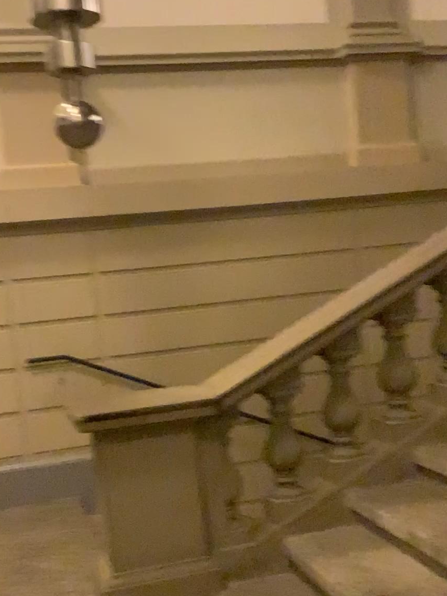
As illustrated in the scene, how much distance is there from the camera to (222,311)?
12.2 ft

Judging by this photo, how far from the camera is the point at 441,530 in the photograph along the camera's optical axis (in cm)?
302

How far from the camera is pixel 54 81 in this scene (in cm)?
327

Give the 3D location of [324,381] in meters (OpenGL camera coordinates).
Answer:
(0.45, -0.37, -3.68)

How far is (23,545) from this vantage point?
4585 mm

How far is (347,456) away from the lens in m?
3.69

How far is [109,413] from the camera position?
3.32 meters

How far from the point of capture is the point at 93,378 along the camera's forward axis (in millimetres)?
3655

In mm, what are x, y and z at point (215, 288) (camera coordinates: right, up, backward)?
(-39, 42, -3718)

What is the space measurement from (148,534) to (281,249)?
1365 millimetres

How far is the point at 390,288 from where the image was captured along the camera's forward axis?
147 inches

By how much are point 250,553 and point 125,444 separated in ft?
2.45

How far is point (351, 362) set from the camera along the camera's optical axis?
12.2 ft

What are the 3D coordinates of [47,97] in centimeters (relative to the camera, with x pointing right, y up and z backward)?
(-68, 77, -323)
